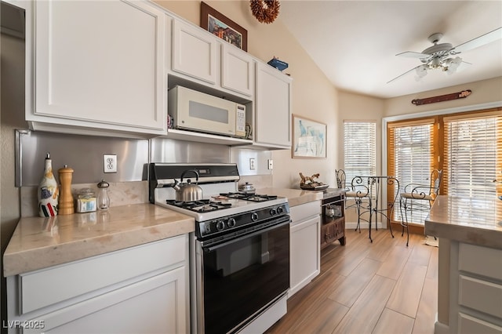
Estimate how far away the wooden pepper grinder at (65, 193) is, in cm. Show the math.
Opposite edges: (65, 165), (66, 215)
Real size ~ 28.0 cm
Size in the image = sqrt((66 - 65)**2 + (215 - 165)**2) = 50 px
Focal length ~ 210 px
Distance from the camera = focal length * real size / size in the image = 210 * 28.0 / 50 = 117.6 cm
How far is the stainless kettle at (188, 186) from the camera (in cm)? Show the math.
Opposite edges: (188, 170), (188, 201)
Real size ~ 21.5 cm
Size in the image = 201 - 170 = 31 px
Distance from the camera = focal length * real size / size in the image = 210 * 21.5 / 31 = 145.6 cm
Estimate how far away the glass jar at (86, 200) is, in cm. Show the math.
Opposite edges: (86, 188), (86, 212)
Real size ~ 14.3 cm
Size in the image = 212 - 188 = 24 px
Distance from the camera = focal length * real size / size in the image = 210 * 14.3 / 24 = 125.1 cm
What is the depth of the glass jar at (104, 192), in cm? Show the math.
Opposite edges: (103, 180), (103, 209)
Real size ~ 18.2 cm
Size in the image = 209 - 180 = 29 px
Distance from the camera = focal length * real size / size in the image = 210 * 18.2 / 29 = 131.8 cm
